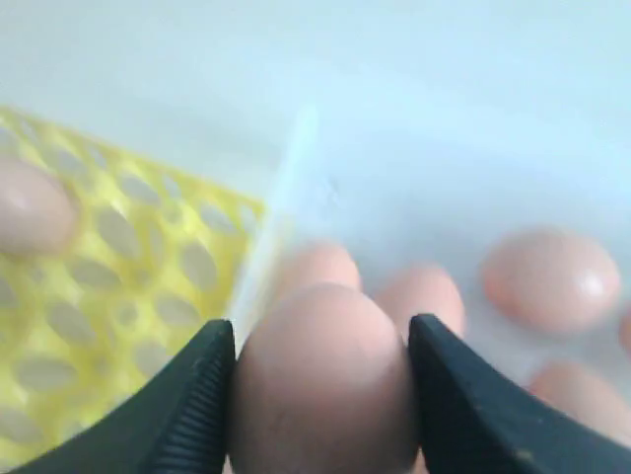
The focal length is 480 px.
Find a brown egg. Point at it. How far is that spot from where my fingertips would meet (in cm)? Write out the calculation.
Where the fingertips would meet: pixel (320, 355), depth ≈ 12.0 cm
Brown egg: pixel (322, 384), depth ≈ 9.3 cm
Forward = object depth − fingertip depth = 9.3 − 12.0 = -2.7 cm
Right of the fingertips ≈ 0.0 cm
Down from the fingertips ≈ -0.2 cm
Straight-line distance = √(forward² + right² + down²) = √((-2.7)² + 0.0² + (-0.2)²) = 2.7 cm
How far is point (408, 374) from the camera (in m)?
0.104
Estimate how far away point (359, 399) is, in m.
0.093
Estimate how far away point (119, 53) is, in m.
0.329
